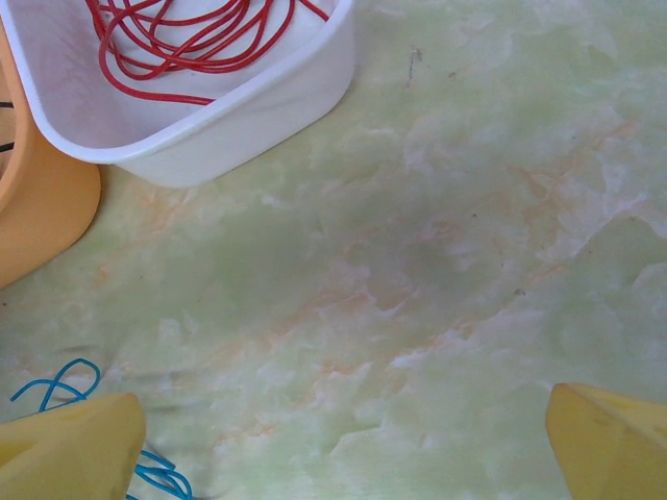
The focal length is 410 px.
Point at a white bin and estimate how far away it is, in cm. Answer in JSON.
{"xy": [240, 115], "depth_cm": 17.7}
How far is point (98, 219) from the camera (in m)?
0.241
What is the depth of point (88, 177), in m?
0.226
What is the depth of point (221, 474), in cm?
19.3
